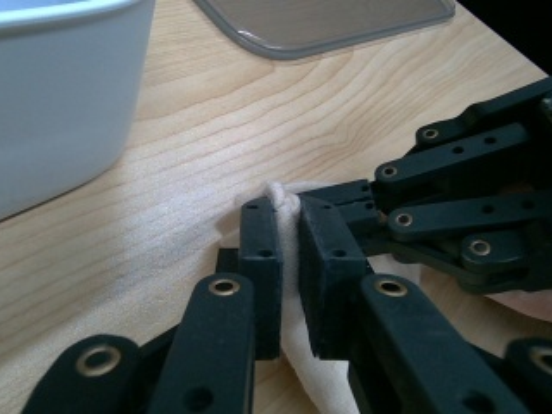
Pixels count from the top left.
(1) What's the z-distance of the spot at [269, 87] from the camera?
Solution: approx. 22 cm
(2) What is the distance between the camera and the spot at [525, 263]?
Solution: approx. 11 cm
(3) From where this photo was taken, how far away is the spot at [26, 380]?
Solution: approx. 10 cm
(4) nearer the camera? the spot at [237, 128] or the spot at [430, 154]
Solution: the spot at [430, 154]
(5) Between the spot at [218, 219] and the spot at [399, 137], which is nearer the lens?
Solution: the spot at [218, 219]
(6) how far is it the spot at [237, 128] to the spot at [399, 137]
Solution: approx. 11 cm
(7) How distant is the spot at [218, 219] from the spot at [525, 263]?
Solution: approx. 11 cm
